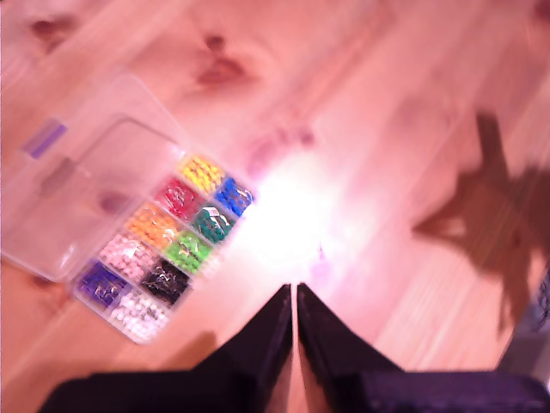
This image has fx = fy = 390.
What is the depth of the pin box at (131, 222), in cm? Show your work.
Real span ≈ 15.7 cm
Endpoints: (34, 136), (198, 282)
Span in the image = √((198 - 34)² + (282 - 136)²) = 220 px
Depth = focal length · real span / span in the image = 390 · 15.7 / 220 = 27.8 cm
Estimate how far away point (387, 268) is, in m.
0.295
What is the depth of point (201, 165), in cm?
27.9
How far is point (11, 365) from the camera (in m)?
0.243
